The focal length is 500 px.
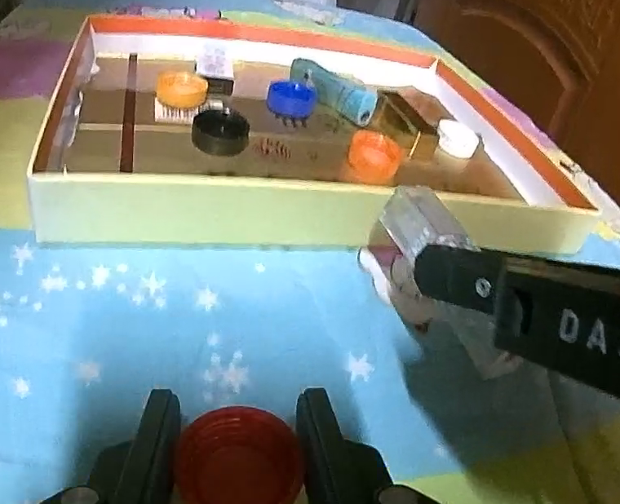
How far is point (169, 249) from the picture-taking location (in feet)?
0.646

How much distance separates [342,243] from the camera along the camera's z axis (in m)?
0.221

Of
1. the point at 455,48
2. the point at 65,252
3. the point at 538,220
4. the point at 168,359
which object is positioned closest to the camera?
the point at 168,359

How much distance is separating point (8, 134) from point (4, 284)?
0.118 meters

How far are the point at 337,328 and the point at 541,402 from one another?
0.092 m

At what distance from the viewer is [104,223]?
7.12 inches

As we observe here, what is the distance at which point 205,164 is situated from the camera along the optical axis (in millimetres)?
245

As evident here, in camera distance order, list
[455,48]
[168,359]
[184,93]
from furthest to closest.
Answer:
[455,48], [184,93], [168,359]

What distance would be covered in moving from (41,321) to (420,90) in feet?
1.198

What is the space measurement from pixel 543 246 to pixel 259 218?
0.550ft

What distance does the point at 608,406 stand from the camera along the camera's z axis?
0.628 feet

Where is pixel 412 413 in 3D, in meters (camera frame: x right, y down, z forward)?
(0.037, 0.056, 0.167)

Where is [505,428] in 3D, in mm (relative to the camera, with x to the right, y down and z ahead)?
(75, 65, 170)

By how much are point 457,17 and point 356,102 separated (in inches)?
35.81

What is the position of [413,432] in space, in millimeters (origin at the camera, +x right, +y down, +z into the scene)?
(36, 61, 161)

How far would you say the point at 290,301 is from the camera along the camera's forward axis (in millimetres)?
194

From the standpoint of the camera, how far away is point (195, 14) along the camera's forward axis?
1.581 ft

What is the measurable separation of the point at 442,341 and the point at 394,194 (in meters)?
0.063

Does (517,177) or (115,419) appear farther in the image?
(517,177)

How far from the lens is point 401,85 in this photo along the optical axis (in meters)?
0.420

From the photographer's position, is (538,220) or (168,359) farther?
(538,220)

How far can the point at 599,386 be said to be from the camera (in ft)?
0.248

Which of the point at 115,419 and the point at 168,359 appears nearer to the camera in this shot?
the point at 115,419
